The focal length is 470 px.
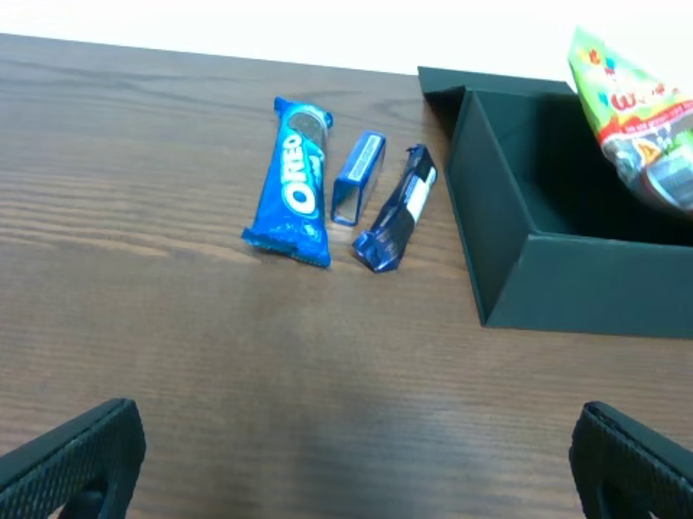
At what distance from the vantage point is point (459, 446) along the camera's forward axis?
24.1 centimetres

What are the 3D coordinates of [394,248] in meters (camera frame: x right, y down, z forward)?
(0.033, -0.007, 0.322)

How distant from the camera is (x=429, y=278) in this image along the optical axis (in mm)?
328

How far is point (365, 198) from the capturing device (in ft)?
1.186

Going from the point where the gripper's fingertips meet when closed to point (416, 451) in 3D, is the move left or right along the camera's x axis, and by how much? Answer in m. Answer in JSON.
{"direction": "right", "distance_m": 0.035}

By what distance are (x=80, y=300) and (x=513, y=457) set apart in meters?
0.264

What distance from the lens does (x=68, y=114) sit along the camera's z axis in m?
0.440

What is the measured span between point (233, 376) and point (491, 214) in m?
0.188

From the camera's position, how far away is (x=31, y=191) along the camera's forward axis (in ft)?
1.169

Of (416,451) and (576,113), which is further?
(576,113)

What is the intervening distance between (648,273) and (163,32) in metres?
0.590

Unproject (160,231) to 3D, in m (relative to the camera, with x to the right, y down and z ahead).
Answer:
(-0.132, -0.020, 0.337)

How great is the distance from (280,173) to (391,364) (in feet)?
0.507

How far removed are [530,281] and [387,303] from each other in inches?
3.58

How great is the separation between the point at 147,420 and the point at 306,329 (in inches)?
3.88

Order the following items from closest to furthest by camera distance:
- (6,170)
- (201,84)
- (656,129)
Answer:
(656,129) → (6,170) → (201,84)

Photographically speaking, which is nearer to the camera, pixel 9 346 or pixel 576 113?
pixel 9 346

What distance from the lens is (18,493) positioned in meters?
0.063

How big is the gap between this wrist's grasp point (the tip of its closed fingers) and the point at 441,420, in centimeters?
17.2

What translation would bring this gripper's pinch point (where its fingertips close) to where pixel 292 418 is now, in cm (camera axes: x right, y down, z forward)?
(-2.9, 4.9, 15.0)

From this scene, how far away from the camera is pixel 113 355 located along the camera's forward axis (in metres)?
0.262

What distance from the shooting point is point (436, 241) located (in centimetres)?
35.6

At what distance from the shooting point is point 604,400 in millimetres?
268

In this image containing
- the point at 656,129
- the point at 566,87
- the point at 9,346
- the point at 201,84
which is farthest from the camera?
the point at 566,87

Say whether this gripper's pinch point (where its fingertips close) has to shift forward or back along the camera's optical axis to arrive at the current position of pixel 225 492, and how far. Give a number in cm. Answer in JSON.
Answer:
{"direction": "forward", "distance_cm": 12.1}

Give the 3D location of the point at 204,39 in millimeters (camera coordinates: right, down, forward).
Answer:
(-178, -276, 589)

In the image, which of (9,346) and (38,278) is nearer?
(9,346)
